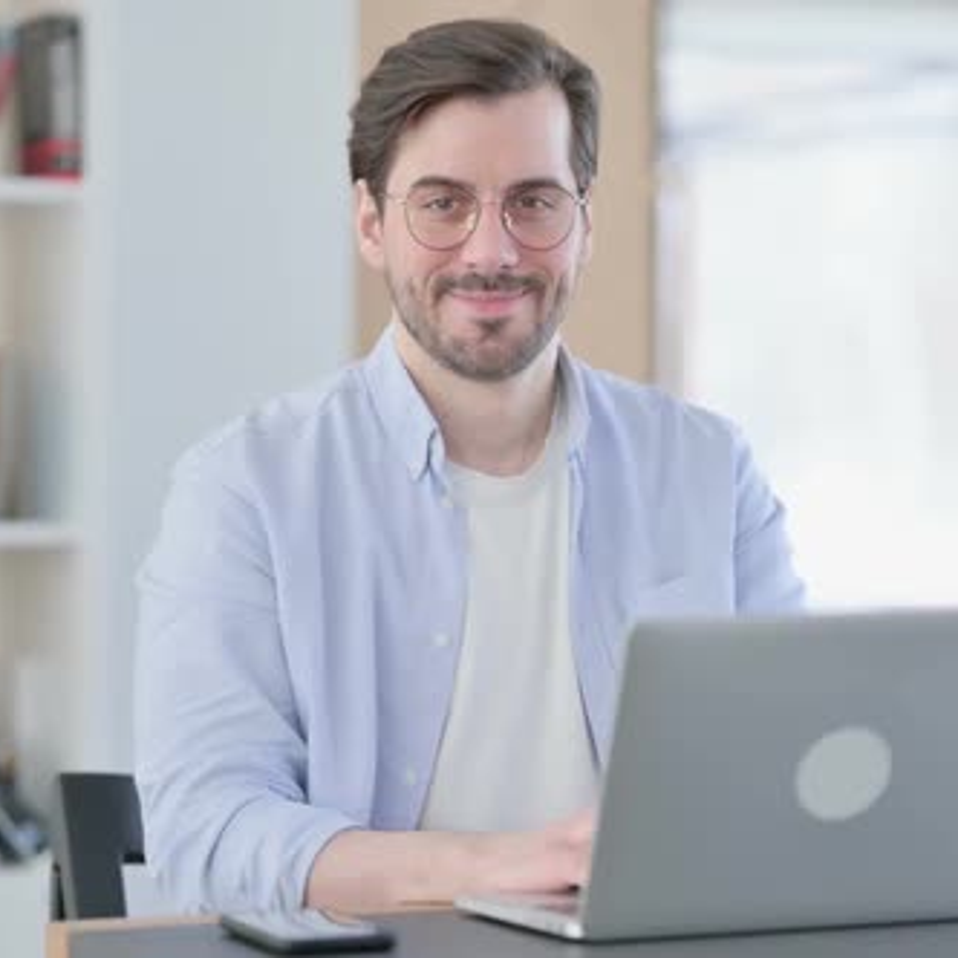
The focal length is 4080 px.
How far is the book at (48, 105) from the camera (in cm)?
483.4
